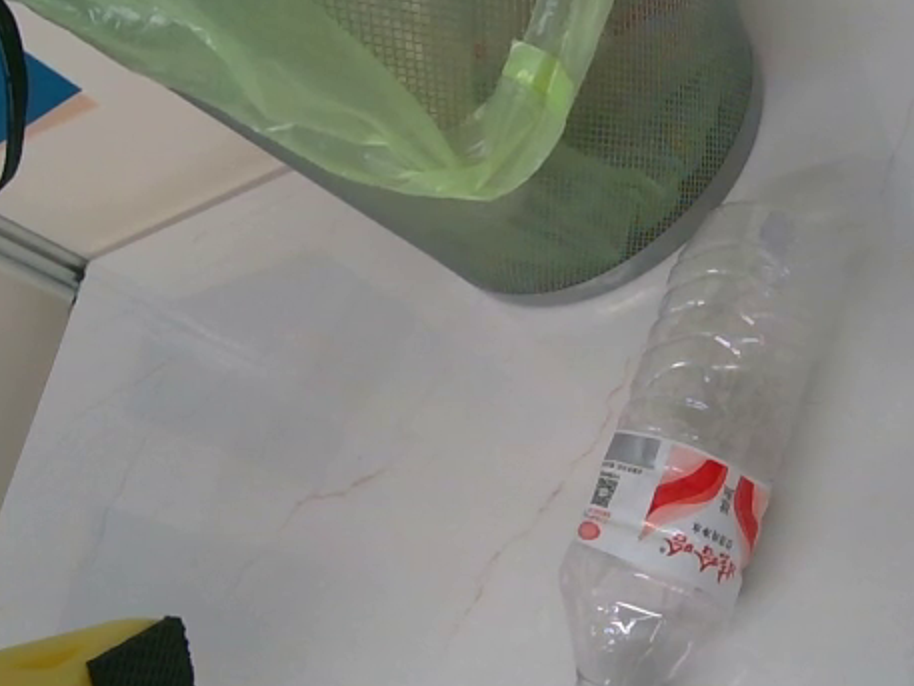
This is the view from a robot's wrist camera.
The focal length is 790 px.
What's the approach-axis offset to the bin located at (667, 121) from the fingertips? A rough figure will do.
Approximately 30 centimeters

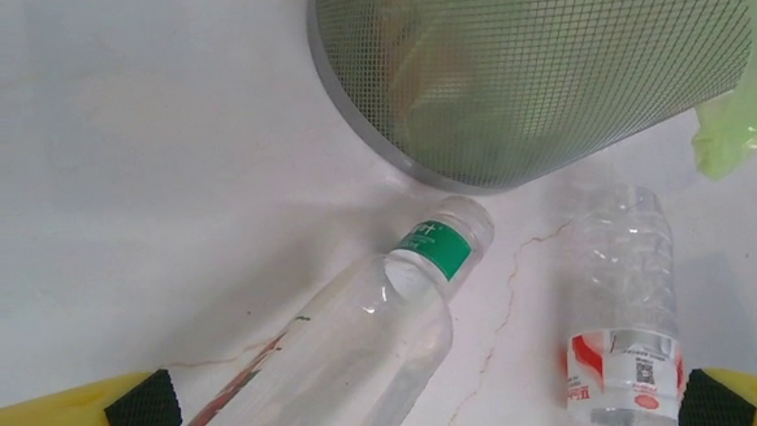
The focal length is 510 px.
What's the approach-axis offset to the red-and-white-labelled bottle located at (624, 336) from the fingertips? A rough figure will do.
Approximately 17 centimeters

